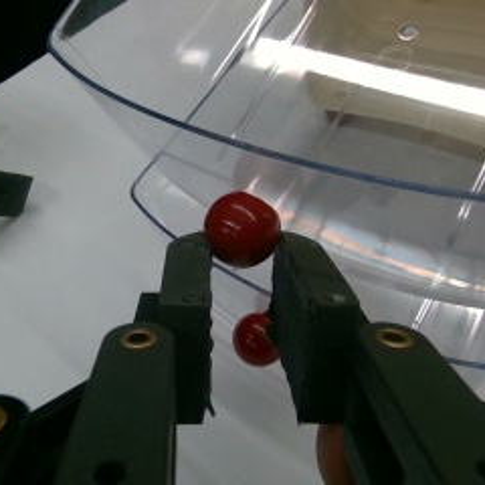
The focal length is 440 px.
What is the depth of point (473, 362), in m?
0.16
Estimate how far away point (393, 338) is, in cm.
7.2
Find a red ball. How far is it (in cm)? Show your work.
Position in the image: (243, 221)
Opposite edges: (224, 262), (256, 199)
Apparent size = √((256 − 224)² + (262 − 199)²) = 71 px
Physical size ≈ 1.7 cm
Distance = focal length × physical size / apparent size = 440 × 1.7 / 71 = 10.5 cm
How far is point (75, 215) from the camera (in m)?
0.24
